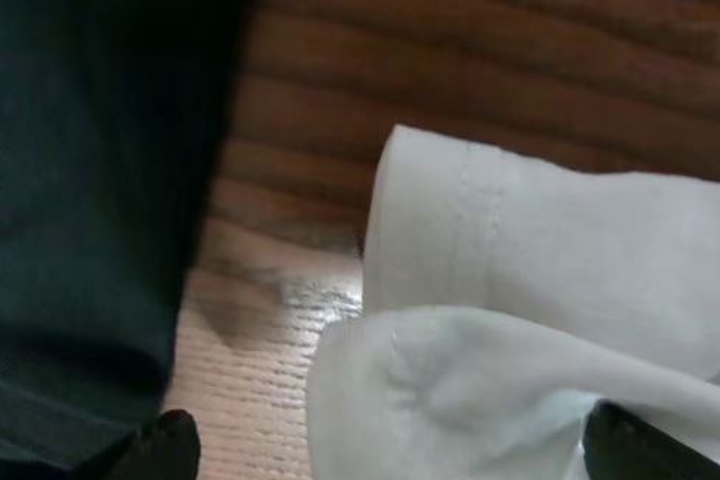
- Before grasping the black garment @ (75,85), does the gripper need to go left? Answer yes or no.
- yes
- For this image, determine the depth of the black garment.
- approx. 89mm
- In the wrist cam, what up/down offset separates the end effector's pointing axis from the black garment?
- 63mm up
